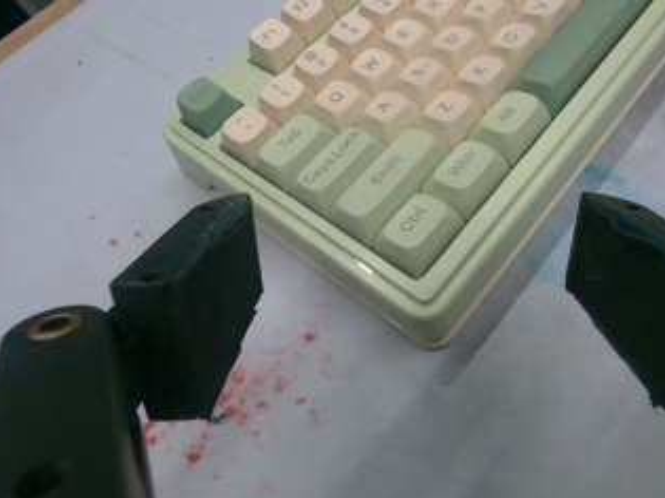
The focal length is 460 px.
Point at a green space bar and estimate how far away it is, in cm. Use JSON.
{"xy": [554, 77], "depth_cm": 14.5}
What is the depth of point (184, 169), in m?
0.200
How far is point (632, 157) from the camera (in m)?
0.157
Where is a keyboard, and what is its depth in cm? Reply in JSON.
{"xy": [404, 121], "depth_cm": 15.3}
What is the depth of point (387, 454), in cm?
12.8
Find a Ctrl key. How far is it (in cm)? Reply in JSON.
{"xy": [425, 224], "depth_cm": 12.9}
